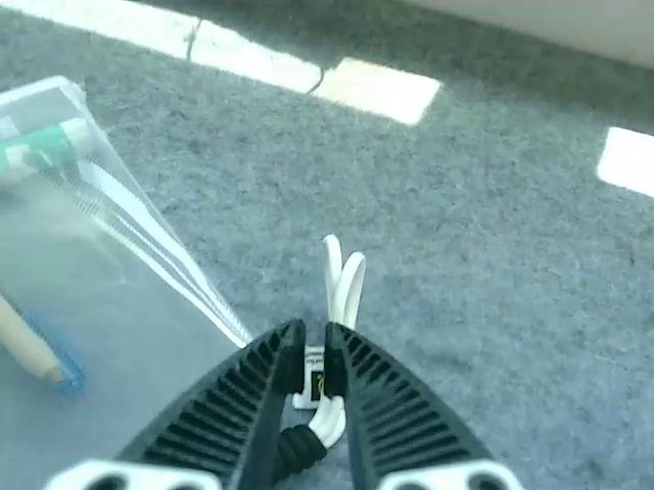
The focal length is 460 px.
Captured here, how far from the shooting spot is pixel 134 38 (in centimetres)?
32.1

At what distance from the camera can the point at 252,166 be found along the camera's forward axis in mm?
276

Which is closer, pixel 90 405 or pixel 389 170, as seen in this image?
pixel 90 405

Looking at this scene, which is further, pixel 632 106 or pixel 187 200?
pixel 632 106

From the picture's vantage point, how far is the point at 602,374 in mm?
239

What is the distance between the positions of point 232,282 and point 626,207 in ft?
0.871

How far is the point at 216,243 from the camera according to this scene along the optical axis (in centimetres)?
24.2

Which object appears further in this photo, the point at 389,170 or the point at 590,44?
the point at 590,44

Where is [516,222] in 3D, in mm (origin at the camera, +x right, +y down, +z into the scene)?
(111, -15, 288)

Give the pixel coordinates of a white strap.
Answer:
(343, 270)

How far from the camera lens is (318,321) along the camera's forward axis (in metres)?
0.228

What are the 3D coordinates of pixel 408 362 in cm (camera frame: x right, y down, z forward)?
(3.4, 5.7, 22.4)

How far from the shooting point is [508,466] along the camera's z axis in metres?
0.206

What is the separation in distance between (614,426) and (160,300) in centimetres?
22.7

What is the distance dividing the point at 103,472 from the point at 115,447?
133mm

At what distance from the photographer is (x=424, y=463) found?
7.9cm

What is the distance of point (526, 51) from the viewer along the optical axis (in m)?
0.402

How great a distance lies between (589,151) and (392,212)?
0.172 m
